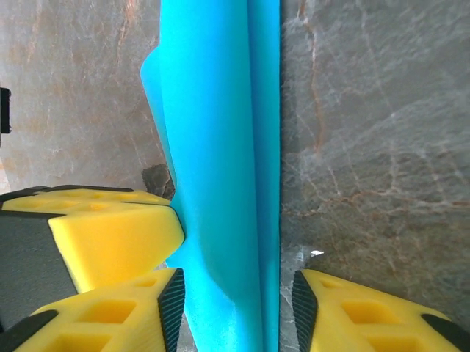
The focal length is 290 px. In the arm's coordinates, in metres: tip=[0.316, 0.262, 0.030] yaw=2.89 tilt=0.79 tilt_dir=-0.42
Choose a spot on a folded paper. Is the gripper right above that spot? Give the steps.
Folded paper: pixel (221, 147)
Where the gripper would land: (239, 281)
Error right in the image: about -0.006 m
Error up in the image: about 0.044 m
Image right, in the arm's axes = (cos(yaw), sin(yaw)) = (cos(2.89), sin(2.89)) = (-0.969, 0.249)
Image up, in the arm's axes = (-sin(yaw), cos(yaw)) = (-0.249, -0.969)
Move = error right * image right + error up * image up = -0.006 * (-0.969, 0.249) + 0.044 * (-0.249, -0.969) = (-0.005, -0.044) m
New position = tip + move = (0.316, 0.262) + (-0.005, -0.044) = (0.311, 0.218) m
Length of the move = sqrt((-0.005)^2 + (-0.044)^2) = 0.044 m
Lined up (within 0.02 m)? 0.044 >= 0.02, so no
